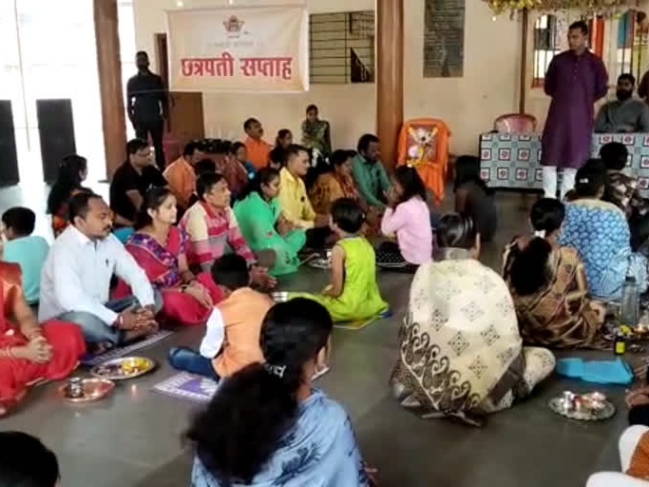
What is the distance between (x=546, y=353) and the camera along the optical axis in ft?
11.9

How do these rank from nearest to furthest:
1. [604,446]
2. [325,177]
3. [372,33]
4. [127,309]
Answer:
[604,446], [127,309], [325,177], [372,33]

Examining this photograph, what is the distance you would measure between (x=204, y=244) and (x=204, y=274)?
0.27 meters

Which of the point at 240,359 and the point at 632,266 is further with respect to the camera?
the point at 632,266

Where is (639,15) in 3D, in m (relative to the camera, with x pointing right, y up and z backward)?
(3.46, 2.51, -9.14)

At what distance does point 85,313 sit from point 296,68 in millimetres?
3723

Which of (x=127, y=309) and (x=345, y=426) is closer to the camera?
(x=345, y=426)

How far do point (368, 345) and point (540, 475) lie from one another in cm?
150

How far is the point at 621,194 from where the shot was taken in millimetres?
5250

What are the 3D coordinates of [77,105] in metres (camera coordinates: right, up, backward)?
(-5.42, 3.03, -18.17)

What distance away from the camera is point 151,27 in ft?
40.6

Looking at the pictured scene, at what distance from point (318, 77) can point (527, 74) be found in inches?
114

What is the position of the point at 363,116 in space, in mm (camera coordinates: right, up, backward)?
(526, 1712, -11182)

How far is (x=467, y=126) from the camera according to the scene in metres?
10.5

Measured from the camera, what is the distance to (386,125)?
7.59 metres

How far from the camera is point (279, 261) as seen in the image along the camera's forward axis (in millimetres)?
5663

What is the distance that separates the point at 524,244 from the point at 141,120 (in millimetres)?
6747

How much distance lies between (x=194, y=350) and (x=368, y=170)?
11.3 feet

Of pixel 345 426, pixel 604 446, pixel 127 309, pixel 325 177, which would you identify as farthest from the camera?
pixel 325 177

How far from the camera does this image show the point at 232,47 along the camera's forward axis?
7.43 metres

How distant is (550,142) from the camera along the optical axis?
7.02m

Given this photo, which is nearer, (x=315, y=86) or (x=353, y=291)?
(x=353, y=291)

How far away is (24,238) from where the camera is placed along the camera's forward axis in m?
4.77
